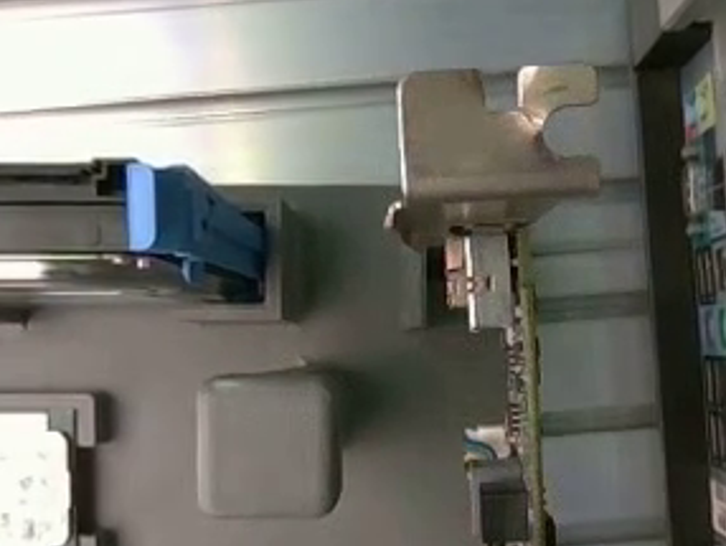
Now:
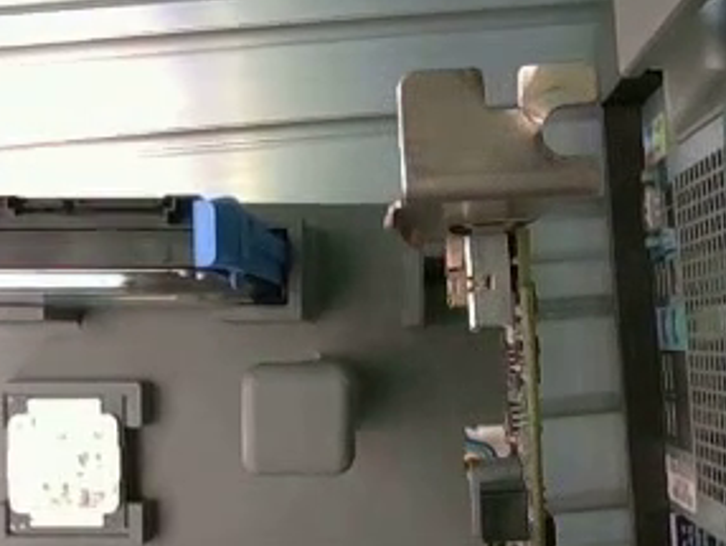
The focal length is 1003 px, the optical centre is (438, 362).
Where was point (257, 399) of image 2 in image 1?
[216, 416]
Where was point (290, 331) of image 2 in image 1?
[269, 334]
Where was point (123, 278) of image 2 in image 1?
[41, 266]
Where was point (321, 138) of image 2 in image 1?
[314, 109]
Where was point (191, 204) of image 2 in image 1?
[125, 170]
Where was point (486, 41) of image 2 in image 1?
out of view
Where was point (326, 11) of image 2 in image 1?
out of view
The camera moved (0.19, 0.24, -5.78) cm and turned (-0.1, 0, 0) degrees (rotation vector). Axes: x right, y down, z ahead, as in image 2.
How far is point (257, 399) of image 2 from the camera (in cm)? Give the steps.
Same point in image 1: (216, 416)
Lens distortion: small
With the camera's turn undone = (216, 416) rotated by (0.1, 0, 0) degrees = (216, 414)
Shift in x = 216 - 257 = -41 px
Pixels from centre = 216 - 438 = -222 px
Depth = (focal length × move right - pixels from centre × move ahead) / shift = (1003 × 0.19 - (-222) × (-5.78)) / (-41) = (190.57 - 1283.16) / (-41) = -1092.59 / (-41) = 26.6 cm
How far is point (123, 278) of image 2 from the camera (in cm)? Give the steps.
Same point in image 1: (41, 266)
Lens distortion: small
With the camera's turn undone = (41, 266) rotated by (0.1, 0, 0) degrees = (41, 264)
Shift in x = 41 - 123 = -82 px
Pixels from centre = 41 - 438 = -397 px
Depth = (focal length × move right - pixels from centre × move ahead) / shift = (1003 × 0.19 - (-397) × (-5.78)) / (-82) = (190.57 - 2294.66) / (-82) = -2104.09 / (-82) = 25.7 cm
